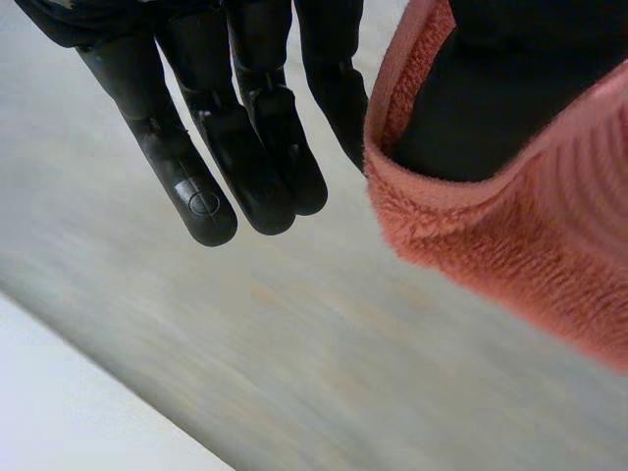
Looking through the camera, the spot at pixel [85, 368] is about 57.2 cm away.
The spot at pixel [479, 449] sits 46.1 cm from the camera.
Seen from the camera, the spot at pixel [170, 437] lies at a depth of 53.2 cm.
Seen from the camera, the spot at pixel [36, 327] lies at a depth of 58.7 cm.
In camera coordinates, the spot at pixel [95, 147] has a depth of 65.4 cm.
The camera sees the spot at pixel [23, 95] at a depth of 68.7 cm.
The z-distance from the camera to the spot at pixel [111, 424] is 54.4 cm.
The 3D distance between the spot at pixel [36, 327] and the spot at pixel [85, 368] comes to 10.4 cm.
